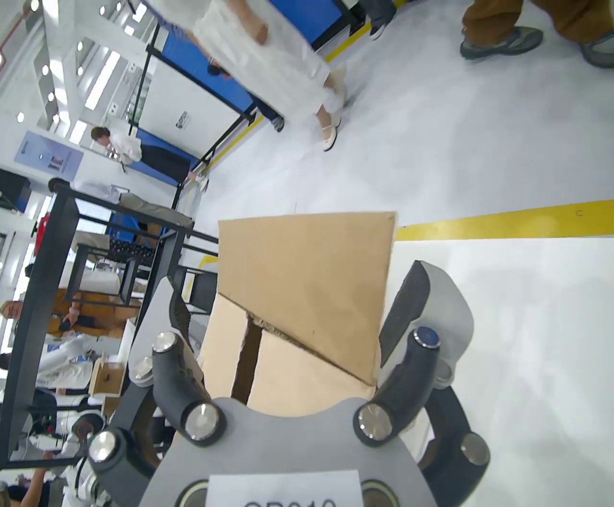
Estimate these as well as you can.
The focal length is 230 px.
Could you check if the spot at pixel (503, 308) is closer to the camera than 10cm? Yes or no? no
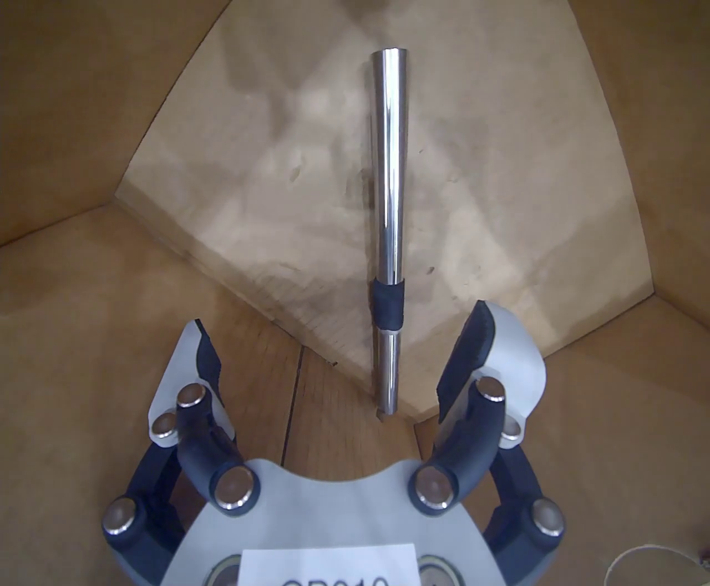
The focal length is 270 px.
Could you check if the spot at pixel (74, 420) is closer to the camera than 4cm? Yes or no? no
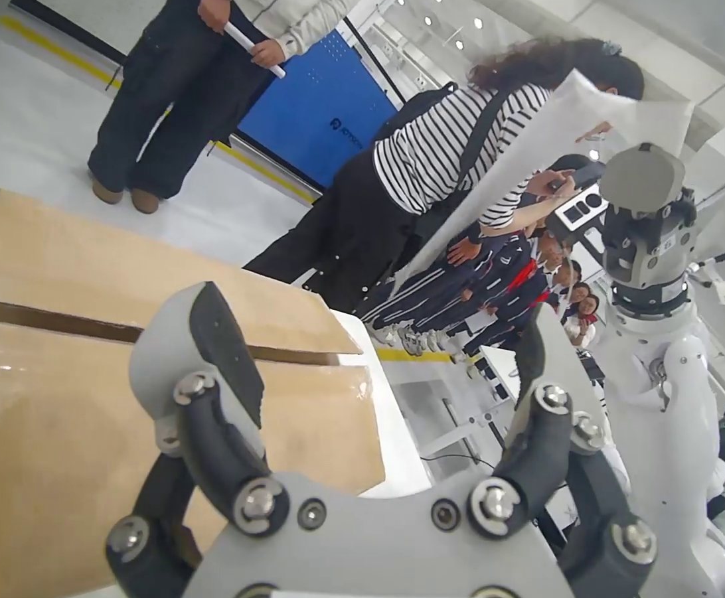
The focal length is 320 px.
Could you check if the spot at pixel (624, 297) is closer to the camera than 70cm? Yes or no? yes
